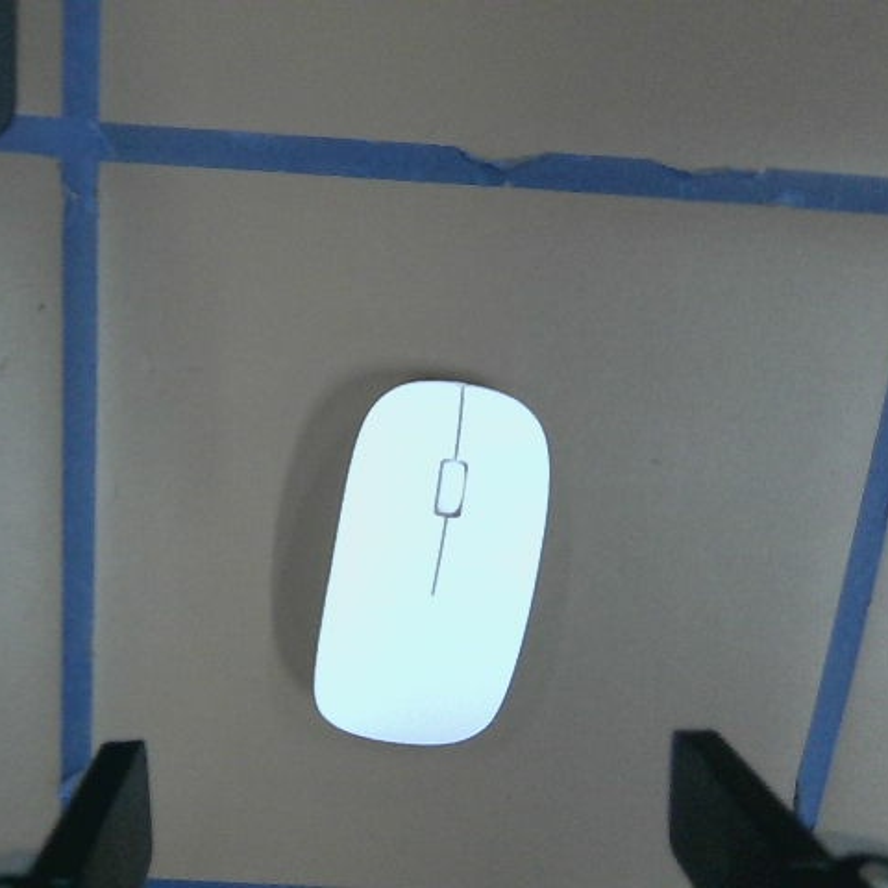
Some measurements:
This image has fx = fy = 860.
<question>In this image, how far are the gripper's fingertips from the mouse, in cm?</question>
<answer>8.5</answer>
